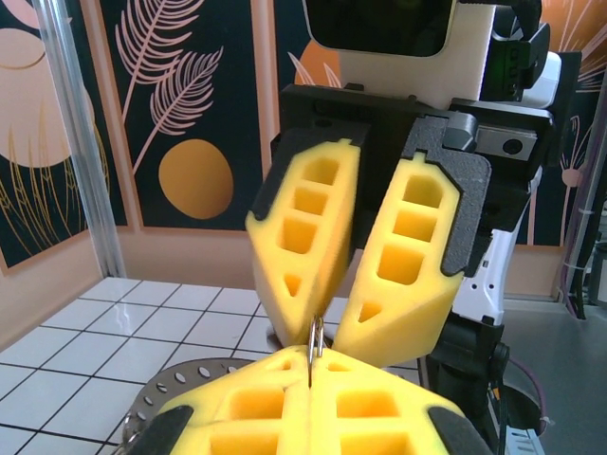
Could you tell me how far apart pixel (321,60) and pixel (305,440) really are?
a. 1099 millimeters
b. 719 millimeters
b.
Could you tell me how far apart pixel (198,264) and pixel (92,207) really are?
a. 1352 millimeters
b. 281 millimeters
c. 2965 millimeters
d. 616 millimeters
b.
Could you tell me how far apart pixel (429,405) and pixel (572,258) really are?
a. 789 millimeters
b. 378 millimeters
a.
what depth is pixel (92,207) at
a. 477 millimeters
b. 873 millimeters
b.
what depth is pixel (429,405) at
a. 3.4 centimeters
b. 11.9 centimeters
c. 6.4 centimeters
c.
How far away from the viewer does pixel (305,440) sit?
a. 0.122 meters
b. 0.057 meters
b.
